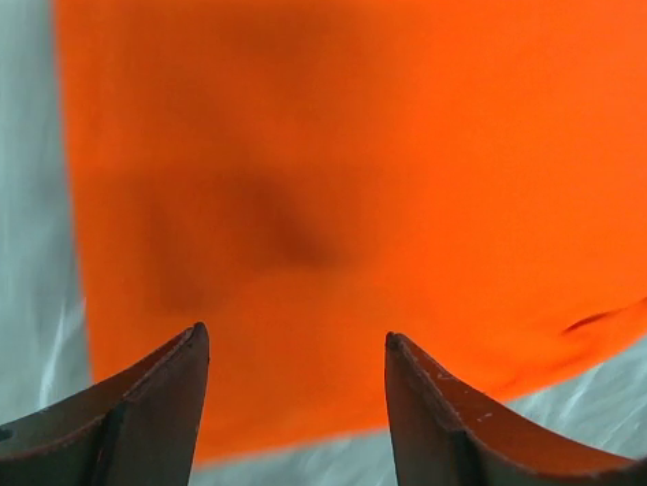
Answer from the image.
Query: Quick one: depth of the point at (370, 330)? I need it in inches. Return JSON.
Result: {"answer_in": 9.0}
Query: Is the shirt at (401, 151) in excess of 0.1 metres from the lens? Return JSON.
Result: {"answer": true}
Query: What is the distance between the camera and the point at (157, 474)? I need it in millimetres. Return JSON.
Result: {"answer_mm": 102}
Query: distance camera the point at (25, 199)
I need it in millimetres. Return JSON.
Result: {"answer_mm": 156}
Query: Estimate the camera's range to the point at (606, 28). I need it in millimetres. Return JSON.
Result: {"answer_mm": 221}
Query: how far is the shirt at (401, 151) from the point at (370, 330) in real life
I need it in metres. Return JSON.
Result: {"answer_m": 0.076}
